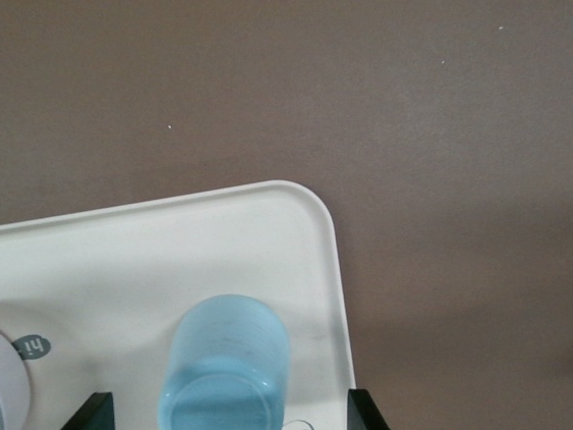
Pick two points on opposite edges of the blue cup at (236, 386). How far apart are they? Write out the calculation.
Physical span ≈ 5.5 cm
Edge pixels: (166, 373), (285, 396)
Span in the image = √((285 - 166)² + (396 - 373)²) = 121 px
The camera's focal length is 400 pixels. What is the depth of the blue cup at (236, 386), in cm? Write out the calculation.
Depth = focal length × physical span / span in the image = 400 × 5.5 / 121 = 18.2 cm
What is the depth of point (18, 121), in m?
0.235
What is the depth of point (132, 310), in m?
0.248
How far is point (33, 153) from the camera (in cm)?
23.7
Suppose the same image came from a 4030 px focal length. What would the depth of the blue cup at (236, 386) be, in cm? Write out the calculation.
Depth = focal length × physical span / span in the image = 4030 × 5.5 / 121 = 183.2 cm
